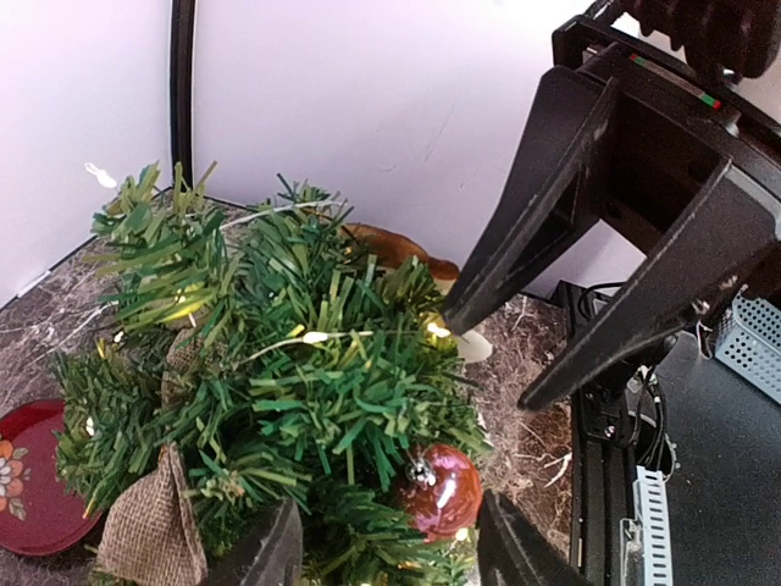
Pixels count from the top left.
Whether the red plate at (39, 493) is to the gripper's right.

no

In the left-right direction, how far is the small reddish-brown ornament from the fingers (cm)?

2.2 to the right

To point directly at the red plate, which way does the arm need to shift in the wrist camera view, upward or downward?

down

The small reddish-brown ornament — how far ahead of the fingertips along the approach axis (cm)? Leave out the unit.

4.6

